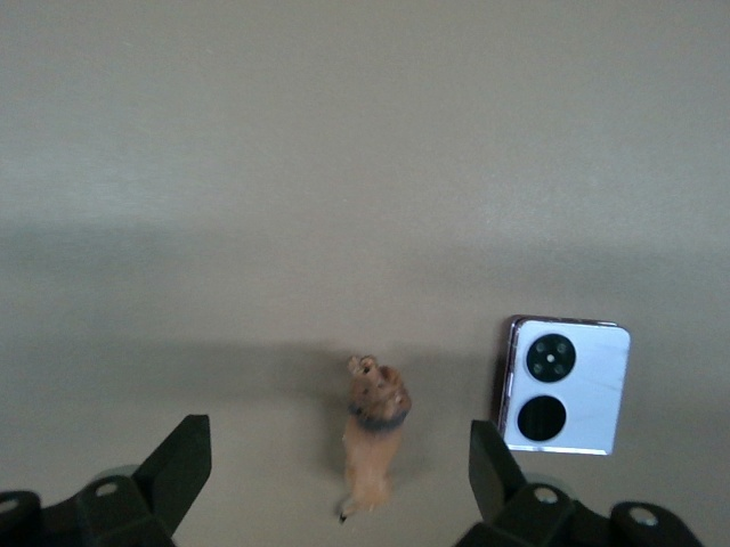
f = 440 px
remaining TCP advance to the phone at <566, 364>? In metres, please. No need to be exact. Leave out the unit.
0.10
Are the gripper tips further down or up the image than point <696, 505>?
up
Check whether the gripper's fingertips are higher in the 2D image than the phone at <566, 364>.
no
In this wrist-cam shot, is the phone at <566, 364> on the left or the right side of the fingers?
right
